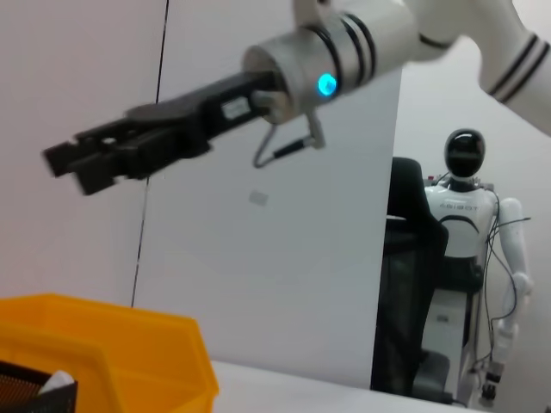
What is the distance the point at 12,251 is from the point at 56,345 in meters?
0.280

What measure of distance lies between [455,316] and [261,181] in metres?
1.854

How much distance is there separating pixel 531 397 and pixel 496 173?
3.623 ft

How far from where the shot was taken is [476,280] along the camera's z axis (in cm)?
233.2

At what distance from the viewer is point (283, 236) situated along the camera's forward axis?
82.8 centimetres

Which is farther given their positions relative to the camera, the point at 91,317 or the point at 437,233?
the point at 437,233

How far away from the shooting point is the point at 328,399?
2.284 ft

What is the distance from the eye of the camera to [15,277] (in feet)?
2.086

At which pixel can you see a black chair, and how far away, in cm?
[413, 259], 155.1 cm

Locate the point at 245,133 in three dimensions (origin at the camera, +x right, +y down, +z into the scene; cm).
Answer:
(-3.9, -12.3, 85.2)

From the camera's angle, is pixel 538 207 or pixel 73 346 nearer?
pixel 73 346

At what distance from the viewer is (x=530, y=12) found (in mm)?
3089

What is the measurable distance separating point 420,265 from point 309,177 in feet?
2.690

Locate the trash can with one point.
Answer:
(130, 345)

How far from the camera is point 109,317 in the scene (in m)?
0.531

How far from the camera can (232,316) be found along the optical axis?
841mm

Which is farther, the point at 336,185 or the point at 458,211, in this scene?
the point at 458,211

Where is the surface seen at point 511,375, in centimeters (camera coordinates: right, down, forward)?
(114.6, 79.1, 250.6)

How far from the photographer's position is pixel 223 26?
0.872 m
